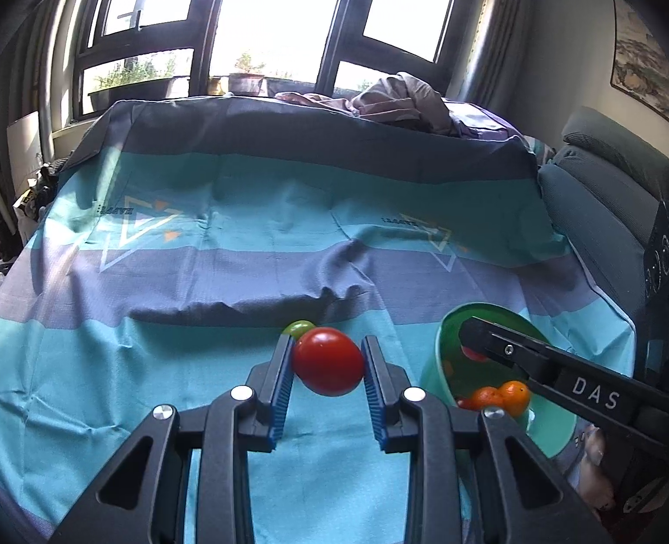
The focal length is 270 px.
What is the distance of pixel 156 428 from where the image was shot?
0.055m

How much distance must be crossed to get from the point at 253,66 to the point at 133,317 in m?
1.236

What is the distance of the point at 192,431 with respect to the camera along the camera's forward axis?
2.42 inches

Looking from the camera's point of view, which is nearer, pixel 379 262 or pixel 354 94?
pixel 379 262

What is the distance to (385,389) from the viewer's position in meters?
0.081

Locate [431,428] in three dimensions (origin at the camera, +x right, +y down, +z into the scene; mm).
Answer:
(27, 43, 61)

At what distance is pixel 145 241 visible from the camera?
0.353 m

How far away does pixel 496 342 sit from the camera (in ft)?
0.373

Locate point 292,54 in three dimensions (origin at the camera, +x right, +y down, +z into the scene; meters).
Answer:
(-0.192, -1.012, 0.924)

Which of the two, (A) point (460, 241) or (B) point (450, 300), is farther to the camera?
(A) point (460, 241)

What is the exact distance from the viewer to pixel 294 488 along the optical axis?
0.168 m

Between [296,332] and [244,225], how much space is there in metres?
0.250

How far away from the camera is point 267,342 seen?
0.917ft

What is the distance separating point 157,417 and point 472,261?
0.595 meters

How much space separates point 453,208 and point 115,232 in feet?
2.457

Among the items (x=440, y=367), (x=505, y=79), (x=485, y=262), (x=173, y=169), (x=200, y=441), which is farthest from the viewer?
(x=505, y=79)

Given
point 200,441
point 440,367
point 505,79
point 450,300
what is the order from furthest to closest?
point 505,79 → point 450,300 → point 440,367 → point 200,441

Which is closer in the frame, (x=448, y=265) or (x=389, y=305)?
(x=389, y=305)

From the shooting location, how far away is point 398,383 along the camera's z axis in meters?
0.085

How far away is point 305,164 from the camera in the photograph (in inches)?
21.44

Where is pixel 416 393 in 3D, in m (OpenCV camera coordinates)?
(0.026, 0.039, 0.077)

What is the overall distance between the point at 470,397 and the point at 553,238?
60.0 centimetres

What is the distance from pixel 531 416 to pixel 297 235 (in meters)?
0.452
